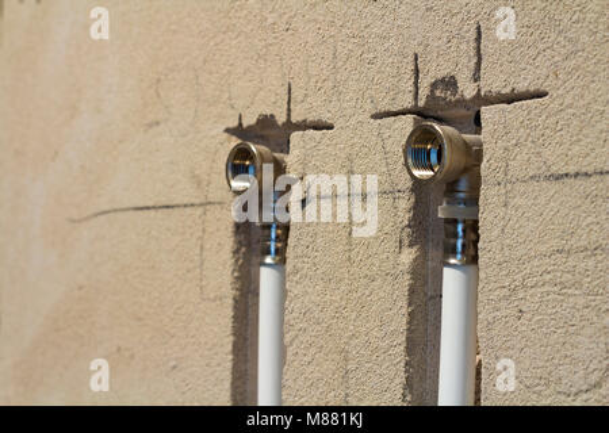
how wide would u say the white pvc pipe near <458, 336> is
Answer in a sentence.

That'd be about 1.5 cm.

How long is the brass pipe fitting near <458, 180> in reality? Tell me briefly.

Around 6.4 cm long.

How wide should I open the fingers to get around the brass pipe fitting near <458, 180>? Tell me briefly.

Just about 2.9 cm.

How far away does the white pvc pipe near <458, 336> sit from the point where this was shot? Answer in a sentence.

It's 52.6 cm away.

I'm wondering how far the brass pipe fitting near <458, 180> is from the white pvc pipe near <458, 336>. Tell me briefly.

Close to 6.9 cm.

